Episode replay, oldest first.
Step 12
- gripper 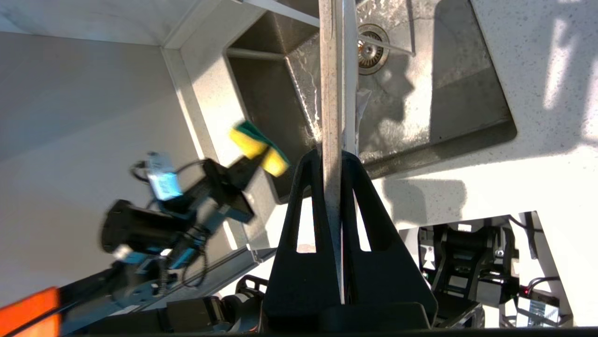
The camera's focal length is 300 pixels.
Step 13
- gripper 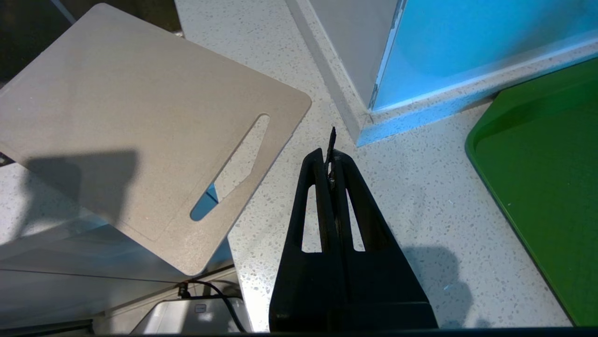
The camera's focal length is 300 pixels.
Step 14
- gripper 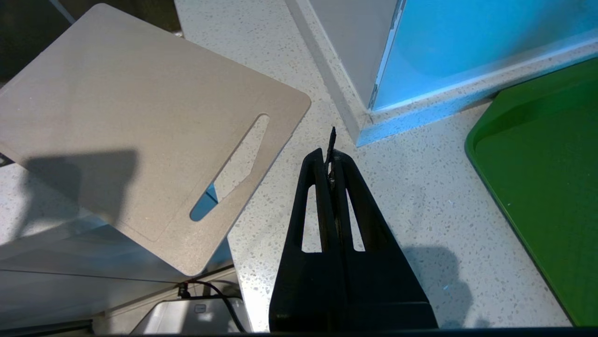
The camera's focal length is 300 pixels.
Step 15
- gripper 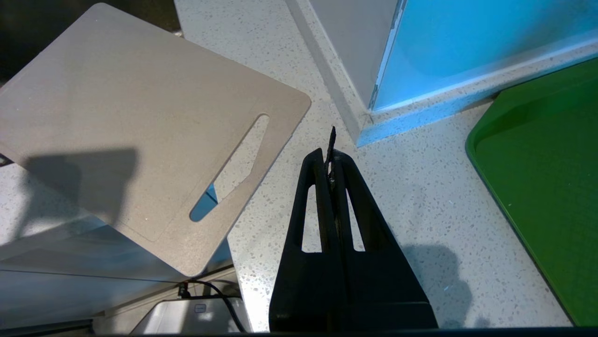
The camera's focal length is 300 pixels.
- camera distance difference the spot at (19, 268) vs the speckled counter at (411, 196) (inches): 3
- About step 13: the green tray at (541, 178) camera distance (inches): 13
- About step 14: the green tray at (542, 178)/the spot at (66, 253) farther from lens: spot at (66, 253)
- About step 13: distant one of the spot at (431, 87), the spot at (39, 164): spot at (39, 164)
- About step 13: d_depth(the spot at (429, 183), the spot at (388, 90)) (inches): 2
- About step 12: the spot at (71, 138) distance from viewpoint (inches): 25
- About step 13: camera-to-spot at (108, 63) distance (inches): 17
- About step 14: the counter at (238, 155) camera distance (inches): 15
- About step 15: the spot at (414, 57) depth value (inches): 10
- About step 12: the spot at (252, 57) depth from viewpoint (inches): 31
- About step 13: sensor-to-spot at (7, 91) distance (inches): 16
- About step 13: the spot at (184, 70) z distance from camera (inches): 17
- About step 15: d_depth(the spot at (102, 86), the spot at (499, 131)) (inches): 2
